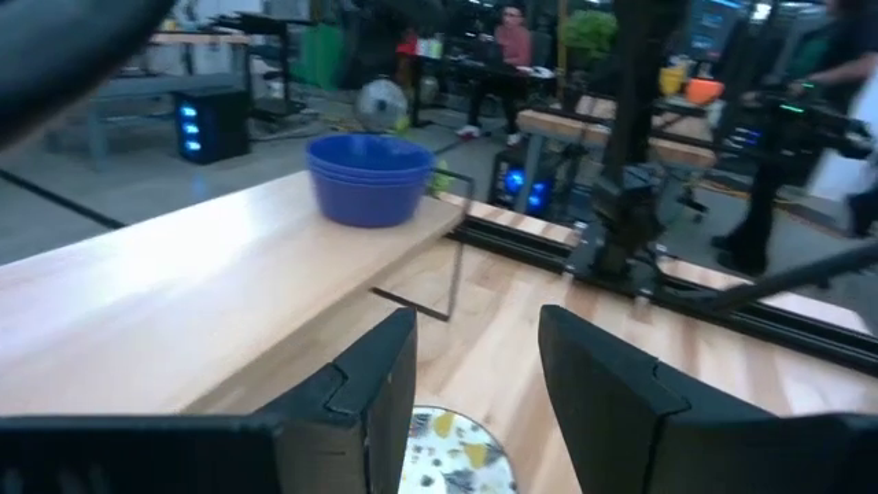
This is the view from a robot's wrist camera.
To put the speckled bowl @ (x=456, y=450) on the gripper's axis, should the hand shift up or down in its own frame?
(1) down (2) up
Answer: 1
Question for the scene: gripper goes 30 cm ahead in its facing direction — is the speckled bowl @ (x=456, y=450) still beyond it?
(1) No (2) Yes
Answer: 1
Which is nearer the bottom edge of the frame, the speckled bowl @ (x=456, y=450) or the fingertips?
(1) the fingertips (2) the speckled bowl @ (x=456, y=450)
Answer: 2
